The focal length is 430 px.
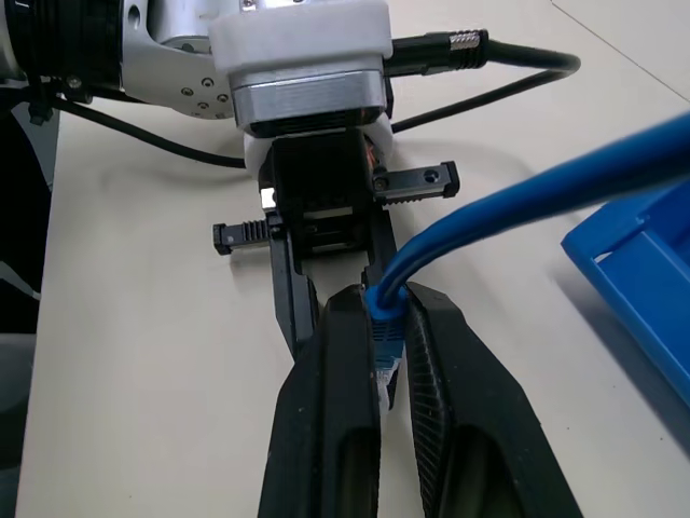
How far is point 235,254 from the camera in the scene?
211 mm

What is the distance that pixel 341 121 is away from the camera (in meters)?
0.125

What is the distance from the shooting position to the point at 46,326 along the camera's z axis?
0.196m

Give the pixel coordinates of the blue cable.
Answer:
(538, 188)

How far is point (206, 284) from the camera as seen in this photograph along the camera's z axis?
202 mm

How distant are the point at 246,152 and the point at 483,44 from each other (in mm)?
100

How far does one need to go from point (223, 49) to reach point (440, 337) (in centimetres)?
8.5

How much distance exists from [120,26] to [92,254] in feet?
0.360

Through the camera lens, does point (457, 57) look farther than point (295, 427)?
Yes

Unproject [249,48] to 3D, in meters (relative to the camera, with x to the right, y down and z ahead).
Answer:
(-0.022, -0.051, 0.103)

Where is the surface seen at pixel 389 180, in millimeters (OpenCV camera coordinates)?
(20, -32, 173)

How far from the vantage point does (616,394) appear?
0.172 m

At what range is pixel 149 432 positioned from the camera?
0.167 meters

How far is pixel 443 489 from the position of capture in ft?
0.210

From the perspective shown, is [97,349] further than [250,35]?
Yes

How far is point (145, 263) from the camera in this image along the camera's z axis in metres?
0.211

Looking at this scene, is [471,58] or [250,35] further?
[471,58]

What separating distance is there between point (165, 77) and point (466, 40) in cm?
12.6
